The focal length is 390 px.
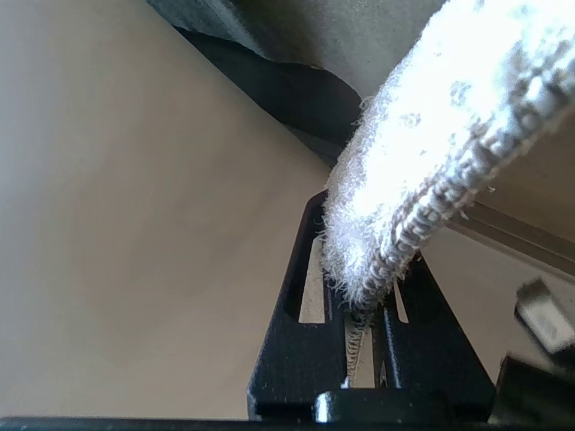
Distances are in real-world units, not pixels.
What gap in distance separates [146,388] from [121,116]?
0.902ft

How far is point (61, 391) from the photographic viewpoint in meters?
0.34

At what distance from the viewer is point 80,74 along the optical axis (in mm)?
245

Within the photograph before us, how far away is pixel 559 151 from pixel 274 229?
1.083 ft

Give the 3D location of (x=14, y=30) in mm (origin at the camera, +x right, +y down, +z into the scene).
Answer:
(-145, -98, 217)

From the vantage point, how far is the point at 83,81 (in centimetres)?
24.8

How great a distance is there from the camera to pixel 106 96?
10.22 inches

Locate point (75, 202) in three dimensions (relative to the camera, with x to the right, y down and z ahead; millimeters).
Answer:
(-145, -9, 278)

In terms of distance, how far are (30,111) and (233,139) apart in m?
0.15

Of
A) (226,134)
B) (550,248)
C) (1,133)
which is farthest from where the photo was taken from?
(550,248)

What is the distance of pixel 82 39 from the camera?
23.8 cm

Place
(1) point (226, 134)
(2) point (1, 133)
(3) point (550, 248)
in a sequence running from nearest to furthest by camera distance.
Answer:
(2) point (1, 133), (1) point (226, 134), (3) point (550, 248)

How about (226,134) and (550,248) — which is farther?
(550,248)

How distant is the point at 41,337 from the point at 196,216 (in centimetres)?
14.7

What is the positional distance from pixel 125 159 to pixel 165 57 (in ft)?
0.25

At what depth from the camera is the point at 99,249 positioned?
0.30 meters

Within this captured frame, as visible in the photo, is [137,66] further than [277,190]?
No

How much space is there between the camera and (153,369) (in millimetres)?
395

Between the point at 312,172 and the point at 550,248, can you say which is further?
the point at 550,248

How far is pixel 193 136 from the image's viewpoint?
1.034 feet

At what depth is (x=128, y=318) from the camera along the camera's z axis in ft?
1.15

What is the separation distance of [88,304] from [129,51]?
0.20m

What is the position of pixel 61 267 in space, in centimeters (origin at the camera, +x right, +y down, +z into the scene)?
(-16.2, 3.8, 29.1)
